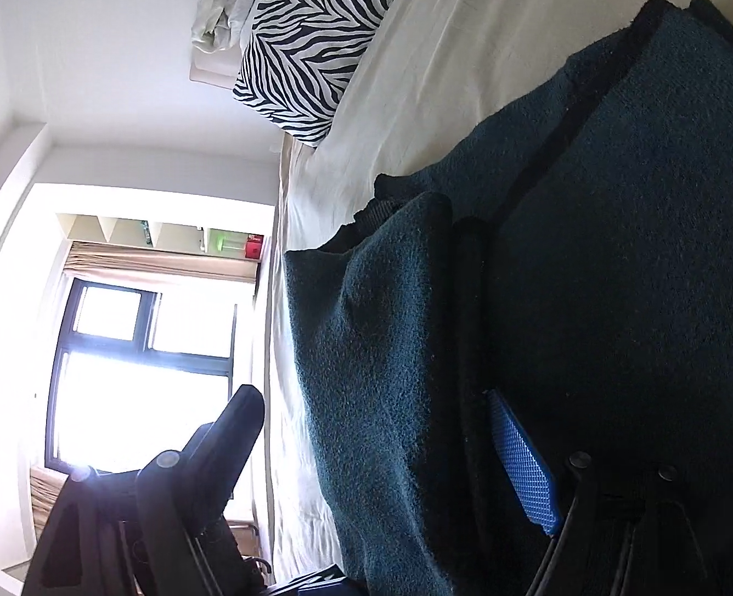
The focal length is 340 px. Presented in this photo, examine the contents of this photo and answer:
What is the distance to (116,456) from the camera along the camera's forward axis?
2.001 meters

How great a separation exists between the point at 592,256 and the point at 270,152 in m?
2.378

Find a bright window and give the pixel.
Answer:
(136, 375)

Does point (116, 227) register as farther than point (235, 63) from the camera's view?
Yes

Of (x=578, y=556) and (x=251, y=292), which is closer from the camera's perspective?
(x=578, y=556)

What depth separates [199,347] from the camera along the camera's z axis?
106.38 inches

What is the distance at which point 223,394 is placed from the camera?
2.654 meters

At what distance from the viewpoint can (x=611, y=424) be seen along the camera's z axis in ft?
0.250

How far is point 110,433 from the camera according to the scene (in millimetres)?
2061

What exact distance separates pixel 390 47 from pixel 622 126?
355 mm

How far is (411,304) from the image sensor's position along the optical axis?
0.464 ft

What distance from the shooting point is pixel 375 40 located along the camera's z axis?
1.326ft

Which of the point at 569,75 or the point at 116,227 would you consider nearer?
the point at 569,75

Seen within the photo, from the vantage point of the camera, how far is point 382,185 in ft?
0.801

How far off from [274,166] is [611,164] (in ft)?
7.981

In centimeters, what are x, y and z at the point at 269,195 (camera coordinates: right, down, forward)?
(-63.9, -67.6, 213.0)

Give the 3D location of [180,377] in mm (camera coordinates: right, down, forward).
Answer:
(-1583, 663, 2546)

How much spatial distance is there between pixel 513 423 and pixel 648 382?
0.042m
